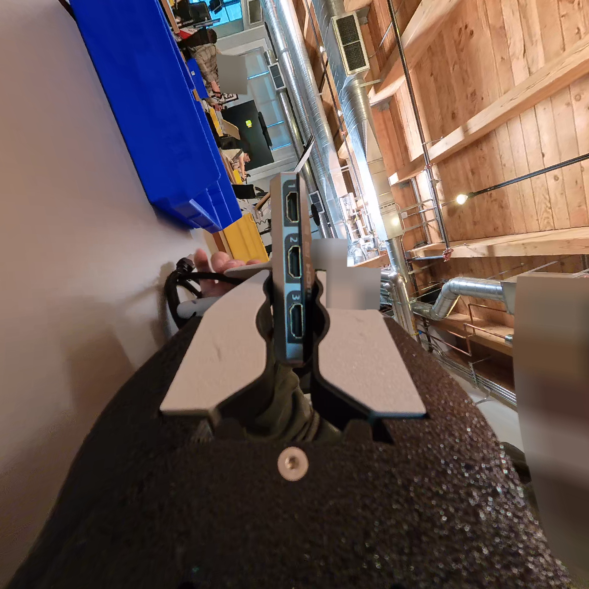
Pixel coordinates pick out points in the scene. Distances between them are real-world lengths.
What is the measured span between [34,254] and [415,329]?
428.1cm

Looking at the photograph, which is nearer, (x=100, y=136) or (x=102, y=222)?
(x=102, y=222)

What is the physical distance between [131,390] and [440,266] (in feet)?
15.70

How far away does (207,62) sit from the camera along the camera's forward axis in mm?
2912

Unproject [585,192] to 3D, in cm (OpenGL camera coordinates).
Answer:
(243.8, 85.8, -207.3)

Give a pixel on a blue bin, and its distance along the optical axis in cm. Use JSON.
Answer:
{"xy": [153, 105], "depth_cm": 31.7}

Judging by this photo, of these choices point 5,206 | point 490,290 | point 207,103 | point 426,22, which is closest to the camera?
point 5,206

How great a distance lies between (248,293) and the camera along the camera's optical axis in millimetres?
106

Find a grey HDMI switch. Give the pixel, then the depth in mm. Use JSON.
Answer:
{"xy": [291, 267], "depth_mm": 111}

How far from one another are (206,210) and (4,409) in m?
0.47

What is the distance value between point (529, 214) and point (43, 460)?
11.947ft

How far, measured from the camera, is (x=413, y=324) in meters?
3.83

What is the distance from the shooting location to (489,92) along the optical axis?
97.36 inches

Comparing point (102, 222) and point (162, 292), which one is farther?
point (162, 292)

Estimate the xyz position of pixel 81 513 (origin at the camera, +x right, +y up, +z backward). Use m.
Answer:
(-0.039, -0.040, -0.046)

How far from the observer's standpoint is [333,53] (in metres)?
3.34

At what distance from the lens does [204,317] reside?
9.3cm

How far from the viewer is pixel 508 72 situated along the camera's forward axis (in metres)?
2.26

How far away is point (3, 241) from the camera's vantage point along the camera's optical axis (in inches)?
5.04
